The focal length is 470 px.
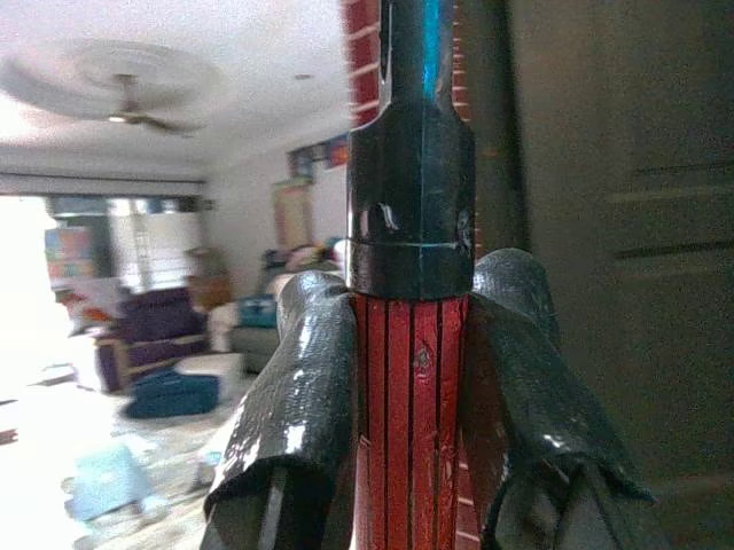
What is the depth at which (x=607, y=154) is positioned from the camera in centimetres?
61.1

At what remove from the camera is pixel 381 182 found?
0.07m

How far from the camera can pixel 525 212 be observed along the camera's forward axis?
0.61 m

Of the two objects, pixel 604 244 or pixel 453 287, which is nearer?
pixel 453 287

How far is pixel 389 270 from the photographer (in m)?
0.08

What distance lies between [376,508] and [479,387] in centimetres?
3.6

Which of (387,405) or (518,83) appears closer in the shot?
(387,405)

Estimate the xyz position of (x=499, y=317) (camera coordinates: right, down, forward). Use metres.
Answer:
(0.020, 0.007, 0.074)

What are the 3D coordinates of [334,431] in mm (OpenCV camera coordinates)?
(-5, 20, 58)

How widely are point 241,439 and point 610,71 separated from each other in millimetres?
693

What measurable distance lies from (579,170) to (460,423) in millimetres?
608

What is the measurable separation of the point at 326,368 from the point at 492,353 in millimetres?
24

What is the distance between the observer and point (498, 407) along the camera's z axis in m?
0.06

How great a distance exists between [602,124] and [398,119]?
2.085 feet

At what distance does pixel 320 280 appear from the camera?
0.299 feet

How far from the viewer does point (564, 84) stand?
0.60 m

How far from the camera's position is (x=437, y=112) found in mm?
72

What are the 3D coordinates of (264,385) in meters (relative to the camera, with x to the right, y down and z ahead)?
(-0.015, 0.016, 0.065)

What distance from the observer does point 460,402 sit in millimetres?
82

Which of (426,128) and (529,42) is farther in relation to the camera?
(529,42)

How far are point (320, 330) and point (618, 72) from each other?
0.68 meters
